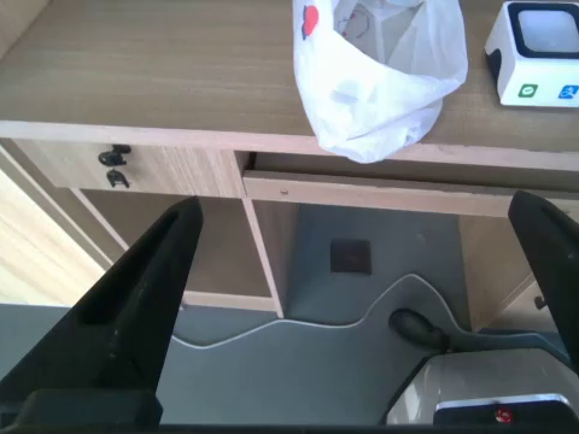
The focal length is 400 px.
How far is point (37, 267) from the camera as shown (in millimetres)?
841

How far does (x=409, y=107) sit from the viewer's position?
399 mm

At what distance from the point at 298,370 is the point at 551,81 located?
816mm

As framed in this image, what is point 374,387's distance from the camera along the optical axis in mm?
945

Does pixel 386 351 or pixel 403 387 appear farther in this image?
pixel 386 351

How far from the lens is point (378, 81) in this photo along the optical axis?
0.350 metres

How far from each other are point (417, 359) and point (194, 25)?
872 mm

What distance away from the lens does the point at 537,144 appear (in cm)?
42.4

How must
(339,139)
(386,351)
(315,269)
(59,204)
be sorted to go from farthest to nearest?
(315,269), (386,351), (59,204), (339,139)

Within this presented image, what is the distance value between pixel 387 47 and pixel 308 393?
78.2cm

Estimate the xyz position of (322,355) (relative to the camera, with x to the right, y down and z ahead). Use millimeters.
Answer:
(83, 350, 998)

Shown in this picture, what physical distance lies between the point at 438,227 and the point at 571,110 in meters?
0.746

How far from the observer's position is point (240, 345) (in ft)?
3.380

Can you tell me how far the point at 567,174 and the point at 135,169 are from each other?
58.7cm

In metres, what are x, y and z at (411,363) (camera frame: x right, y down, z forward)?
(0.303, 0.366, 0.968)

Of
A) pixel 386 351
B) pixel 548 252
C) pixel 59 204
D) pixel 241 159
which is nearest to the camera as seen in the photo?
pixel 548 252

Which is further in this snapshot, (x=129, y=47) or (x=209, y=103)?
(x=129, y=47)

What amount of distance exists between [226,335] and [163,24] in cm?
74.6

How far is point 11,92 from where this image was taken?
516mm

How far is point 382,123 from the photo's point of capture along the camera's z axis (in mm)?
393

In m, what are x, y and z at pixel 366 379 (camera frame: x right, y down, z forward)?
(0.186, 0.397, 0.958)

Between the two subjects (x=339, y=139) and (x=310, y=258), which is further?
(x=310, y=258)

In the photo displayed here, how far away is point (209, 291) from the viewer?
987 millimetres
